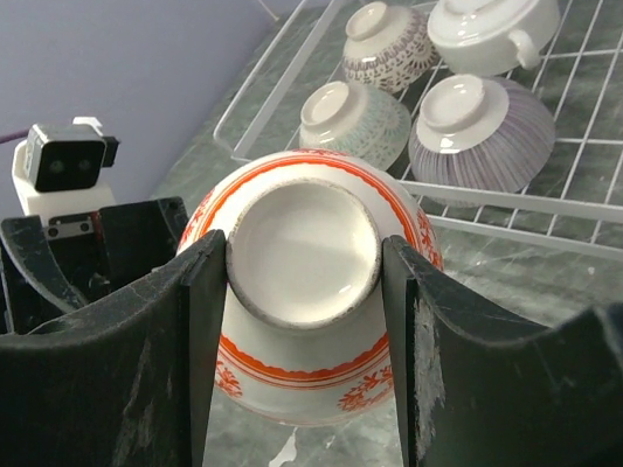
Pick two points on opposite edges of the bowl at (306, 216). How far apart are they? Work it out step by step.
True size ~ 10.0 cm
Edge pixels: (282, 153), (354, 416)
Apparent size = sqrt((354 - 282)**2 + (416 - 153)**2) = 273 px
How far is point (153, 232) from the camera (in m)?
0.321
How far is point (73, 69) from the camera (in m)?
0.705
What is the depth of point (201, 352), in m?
0.113
